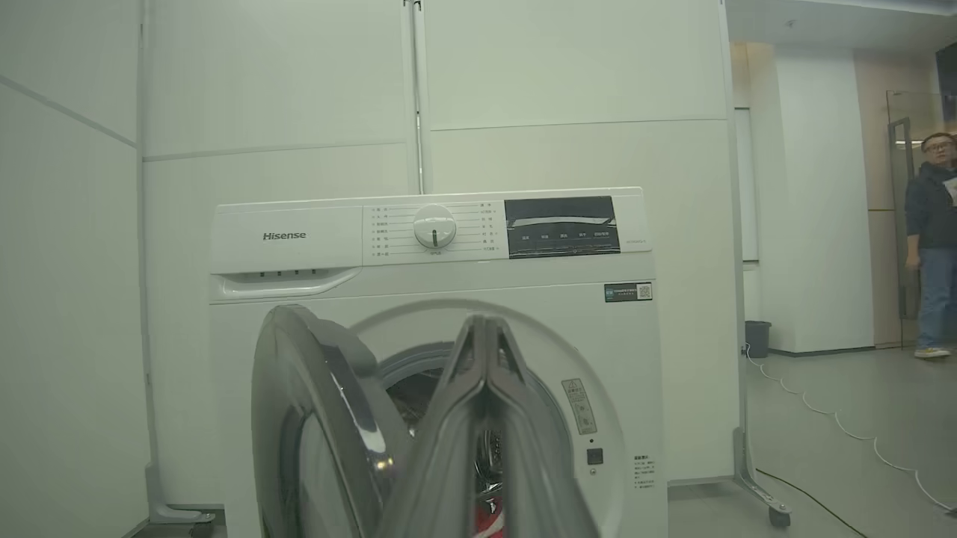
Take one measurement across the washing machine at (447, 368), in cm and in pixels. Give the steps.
Actual size ≈ 52.6 cm
Edges: (212, 376), (660, 362)
Apparent size = √((660 − 212)² + (376 − 362)²) = 448 px
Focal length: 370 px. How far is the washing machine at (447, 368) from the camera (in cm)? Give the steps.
Distance from the camera = focal length × actual size ÷ apparent size = 370 × 52.6 ÷ 448 = 43.4 cm
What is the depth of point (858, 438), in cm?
128.3
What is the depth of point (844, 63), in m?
2.386
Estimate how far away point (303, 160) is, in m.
0.944
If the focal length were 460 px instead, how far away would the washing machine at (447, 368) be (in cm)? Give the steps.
Distance from the camera = focal length × actual size ÷ apparent size = 460 × 52.6 ÷ 448 = 54.0 cm
